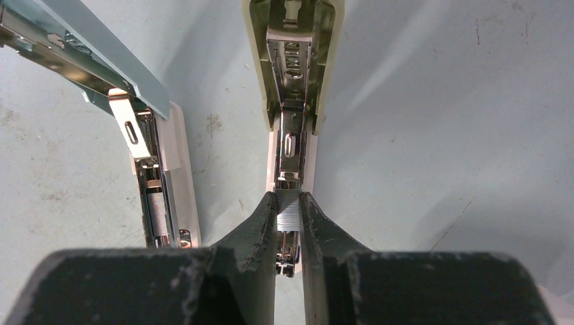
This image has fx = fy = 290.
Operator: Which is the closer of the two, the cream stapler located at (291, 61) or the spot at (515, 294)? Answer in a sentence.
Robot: Between the cream stapler located at (291, 61) and the spot at (515, 294), the one more in the foreground is the spot at (515, 294).
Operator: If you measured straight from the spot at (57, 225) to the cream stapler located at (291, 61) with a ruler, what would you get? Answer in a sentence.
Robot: As the crow flies, the spot at (57, 225) to the cream stapler located at (291, 61) is 8.3 inches.
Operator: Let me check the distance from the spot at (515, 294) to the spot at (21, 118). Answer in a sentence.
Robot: Measured in 3D, the distance from the spot at (515, 294) to the spot at (21, 118) is 10.6 inches.
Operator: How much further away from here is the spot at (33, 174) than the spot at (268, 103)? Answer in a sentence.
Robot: With the spot at (268, 103) set to zero depth, the spot at (33, 174) sits at 2.6 inches.
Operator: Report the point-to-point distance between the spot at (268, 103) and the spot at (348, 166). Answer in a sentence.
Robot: The distance separating the spot at (268, 103) and the spot at (348, 166) is roughly 3.1 inches.
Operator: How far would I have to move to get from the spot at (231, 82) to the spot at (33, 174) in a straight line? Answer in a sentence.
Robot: The vector from the spot at (231, 82) to the spot at (33, 174) has a length of 6.1 inches.
